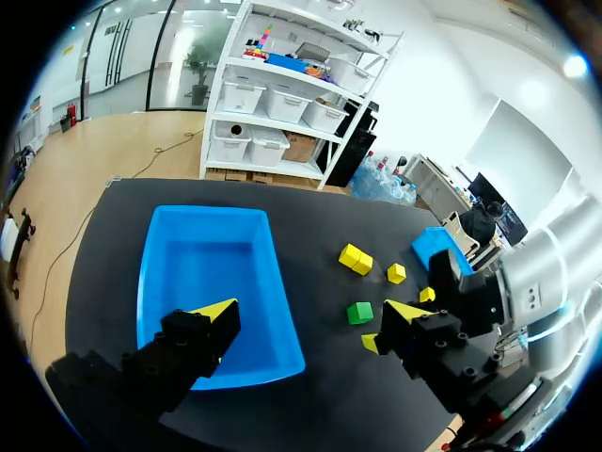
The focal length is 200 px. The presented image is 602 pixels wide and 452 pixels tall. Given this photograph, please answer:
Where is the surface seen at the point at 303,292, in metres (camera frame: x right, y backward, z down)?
(-0.011, -0.309, 0.100)

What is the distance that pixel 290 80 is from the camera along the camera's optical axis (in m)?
1.364

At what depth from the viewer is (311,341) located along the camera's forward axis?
257 millimetres

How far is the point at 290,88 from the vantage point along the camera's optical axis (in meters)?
1.410

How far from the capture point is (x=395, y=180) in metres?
1.919

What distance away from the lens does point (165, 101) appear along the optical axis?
5.242 feet

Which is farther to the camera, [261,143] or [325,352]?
[261,143]

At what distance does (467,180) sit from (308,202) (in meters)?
3.196

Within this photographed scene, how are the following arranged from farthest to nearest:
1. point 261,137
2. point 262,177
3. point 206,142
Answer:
point 262,177, point 261,137, point 206,142

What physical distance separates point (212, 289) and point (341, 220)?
33.4 centimetres

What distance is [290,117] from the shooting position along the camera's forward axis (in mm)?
1278

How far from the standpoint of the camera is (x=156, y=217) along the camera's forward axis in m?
0.208

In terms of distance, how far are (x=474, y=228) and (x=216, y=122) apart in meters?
2.279

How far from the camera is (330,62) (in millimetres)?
1134

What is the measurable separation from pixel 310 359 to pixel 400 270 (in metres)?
0.268

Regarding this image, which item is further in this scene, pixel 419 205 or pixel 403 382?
pixel 419 205

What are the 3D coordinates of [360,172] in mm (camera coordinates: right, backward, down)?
(540, -2010, -614)

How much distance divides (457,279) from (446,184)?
2428 millimetres

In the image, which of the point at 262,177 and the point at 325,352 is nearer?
the point at 325,352

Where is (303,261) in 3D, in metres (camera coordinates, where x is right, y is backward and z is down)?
(-0.012, -0.352, 0.055)

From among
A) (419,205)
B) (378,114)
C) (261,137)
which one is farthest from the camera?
(419,205)

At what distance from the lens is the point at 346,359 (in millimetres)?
254

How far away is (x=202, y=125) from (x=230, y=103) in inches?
43.86
